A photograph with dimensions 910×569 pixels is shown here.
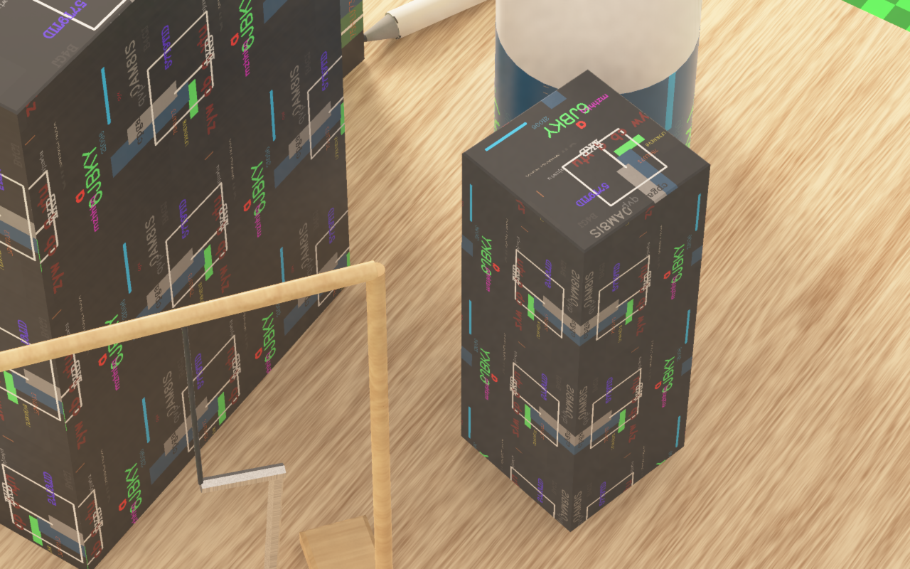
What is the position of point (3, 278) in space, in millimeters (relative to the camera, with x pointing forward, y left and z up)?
(1214, 175, 2)

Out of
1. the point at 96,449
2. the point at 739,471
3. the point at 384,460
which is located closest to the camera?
the point at 384,460

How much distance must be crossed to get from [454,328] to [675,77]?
179 millimetres

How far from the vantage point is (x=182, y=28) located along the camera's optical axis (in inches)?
47.43

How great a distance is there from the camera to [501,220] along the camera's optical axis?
1.257 meters

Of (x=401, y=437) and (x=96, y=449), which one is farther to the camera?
(x=401, y=437)

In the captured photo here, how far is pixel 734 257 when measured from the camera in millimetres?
1464

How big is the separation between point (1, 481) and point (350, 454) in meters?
0.157

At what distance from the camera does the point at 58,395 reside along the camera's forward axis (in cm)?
125.2

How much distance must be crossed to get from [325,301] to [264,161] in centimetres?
13.7

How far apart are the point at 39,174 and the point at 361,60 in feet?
1.332

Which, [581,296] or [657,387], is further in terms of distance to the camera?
[657,387]

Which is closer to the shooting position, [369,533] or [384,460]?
[384,460]

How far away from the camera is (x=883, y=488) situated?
4.522 ft

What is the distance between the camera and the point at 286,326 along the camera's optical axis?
141.3 cm

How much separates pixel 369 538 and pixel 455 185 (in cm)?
21.8

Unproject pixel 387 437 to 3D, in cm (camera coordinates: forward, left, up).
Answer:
(117.7, 2.6, -5.7)

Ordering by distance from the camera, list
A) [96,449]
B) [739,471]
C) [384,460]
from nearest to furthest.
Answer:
[384,460], [96,449], [739,471]

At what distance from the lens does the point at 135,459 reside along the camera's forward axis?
1338 mm

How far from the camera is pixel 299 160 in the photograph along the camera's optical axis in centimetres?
134.9

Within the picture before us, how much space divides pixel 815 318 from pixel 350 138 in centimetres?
24.4

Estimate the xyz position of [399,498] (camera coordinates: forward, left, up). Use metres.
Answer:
(1.375, 0.024, -0.094)

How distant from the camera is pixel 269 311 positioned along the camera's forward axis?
139.1cm
